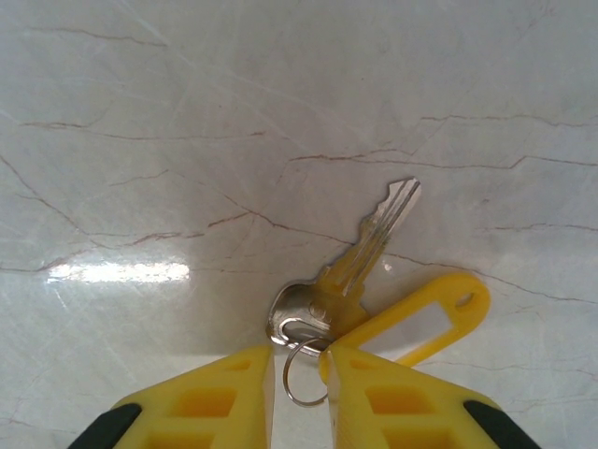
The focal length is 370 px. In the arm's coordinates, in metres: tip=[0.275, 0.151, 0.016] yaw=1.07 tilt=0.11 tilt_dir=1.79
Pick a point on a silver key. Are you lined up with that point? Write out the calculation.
Silver key: at (374, 238)
Going straight down, the gripper lands at: (298, 350)
Offset right in the picture ~ 0.018 m
Offset up in the picture ~ 0.032 m
Picture right, in the arm's axes = (cos(yaw), sin(yaw)) = (cos(1.07), sin(1.07)) = (0.480, 0.877)
Picture up, in the arm's axes = (-sin(yaw), cos(yaw)) = (-0.877, 0.480)
Move = offset right * picture right + offset up * picture up = 0.018 * (0.480, 0.877) + 0.032 * (-0.877, 0.480) = (-0.019, 0.031) m
New position = tip + move = (0.275, 0.151) + (-0.019, 0.031) = (0.256, 0.182) m
Distance to move = sqrt((-0.019)**2 + 0.031**2) = 0.036 m
Lined up (within 0.02 m)? 0.036 >= 0.02, so no
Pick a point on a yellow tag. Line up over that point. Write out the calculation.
Yellow tag: at (425, 318)
Going straight down, the gripper lands at: (298, 350)
Offset right in the picture ~ 0.034 m
Offset up in the picture ~ 0.007 m
Picture right, in the arm's axes = (cos(yaw), sin(yaw)) = (cos(1.07), sin(1.07)) = (0.480, 0.877)
Picture up, in the arm's axes = (-sin(yaw), cos(yaw)) = (-0.877, 0.480)
Move = offset right * picture right + offset up * picture up = 0.034 * (0.480, 0.877) + 0.007 * (-0.877, 0.480) = (0.010, 0.033) m
New position = tip + move = (0.275, 0.151) + (0.010, 0.033) = (0.285, 0.184) m
Distance to move = sqrt(0.010**2 + 0.033**2) = 0.034 m
Lined up before moving (within 0.02 m)? 0.034 >= 0.02, so no
